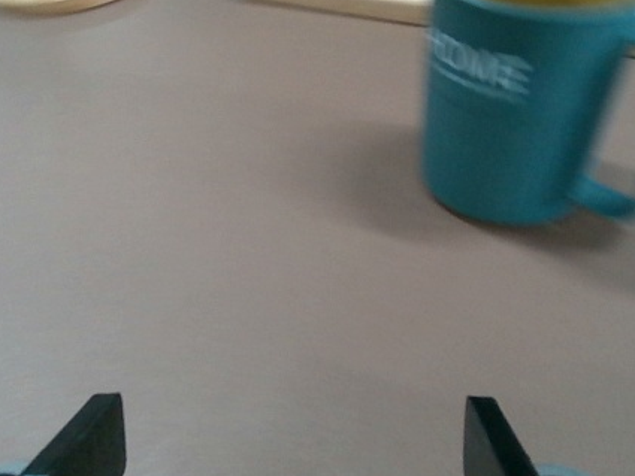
1. Please tell me the depth of point 432,229 as seen from the camera.
Point 432,229 lies at roughly 25.0 centimeters from the camera.
2. Please tell me the depth of point 484,326 as seen from the camera.
Point 484,326 lies at roughly 21.1 centimeters from the camera.
3. Please tell me the depth of point 371,431 as seen from the camera.
Point 371,431 lies at roughly 18.5 centimeters from the camera.
4. Please tell me the depth of point 634,373 as seen from the camera.
Point 634,373 lies at roughly 19.3 centimeters from the camera.
